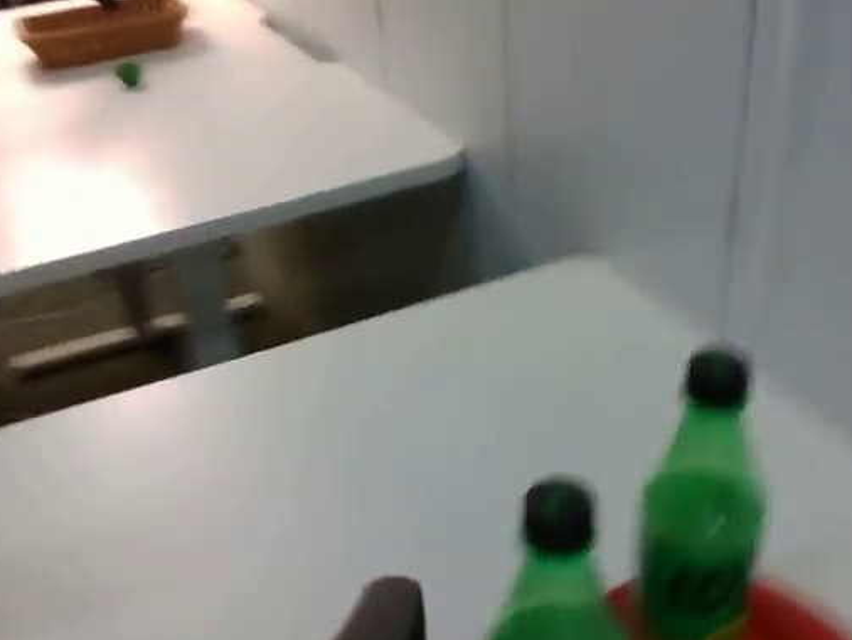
Question: Estimate the actual length of the brown basket at (100, 27). Answer in a sentence.
Answer: From one end to the other, the brown basket at (100, 27) is roughly 0.3 m.

Question: I'd like to know which is nearer the camera: the white table at (273, 490) or the brown basket at (100, 27). Answer in a sentence.
Answer: The nearer to the camera, of the white table at (273, 490) and the brown basket at (100, 27), is the white table.

